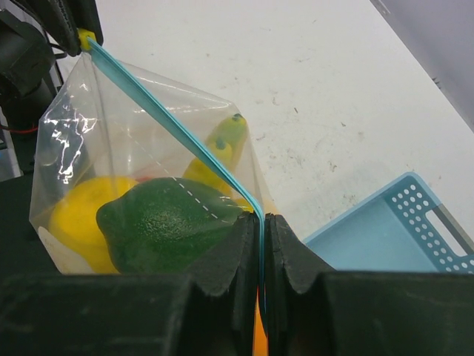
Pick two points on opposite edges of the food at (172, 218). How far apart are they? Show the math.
True size: about 6.5 cm
Edge pixels: (111, 256), (219, 191)
Size in pixels = sqrt((219 - 111)^2 + (256 - 191)^2) = 126 px
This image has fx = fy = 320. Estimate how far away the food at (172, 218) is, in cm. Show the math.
Distance = focal length * true size / size in pixels = 320 * 6.5 / 126 = 16.5 cm
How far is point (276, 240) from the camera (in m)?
0.098
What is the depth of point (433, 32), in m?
0.718
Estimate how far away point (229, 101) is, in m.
0.553
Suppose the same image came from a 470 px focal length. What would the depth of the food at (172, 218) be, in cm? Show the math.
Distance = focal length * true size / size in pixels = 470 * 6.5 / 126 = 24.2 cm
